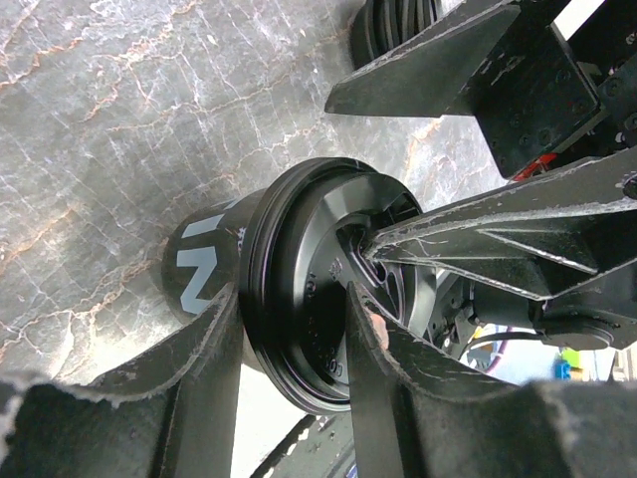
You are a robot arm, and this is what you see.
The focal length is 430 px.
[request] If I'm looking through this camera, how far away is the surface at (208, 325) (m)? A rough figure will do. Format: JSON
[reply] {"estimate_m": 0.10}
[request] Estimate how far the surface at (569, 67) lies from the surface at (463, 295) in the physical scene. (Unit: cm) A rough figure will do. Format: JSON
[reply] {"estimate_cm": 28}
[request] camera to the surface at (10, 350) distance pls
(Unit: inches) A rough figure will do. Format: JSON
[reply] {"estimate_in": 6}
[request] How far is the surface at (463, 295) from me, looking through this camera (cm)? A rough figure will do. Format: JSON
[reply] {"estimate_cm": 42}
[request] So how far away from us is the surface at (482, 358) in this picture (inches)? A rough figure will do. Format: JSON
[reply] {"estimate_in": 19}
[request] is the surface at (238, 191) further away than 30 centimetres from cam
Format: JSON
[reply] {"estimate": false}
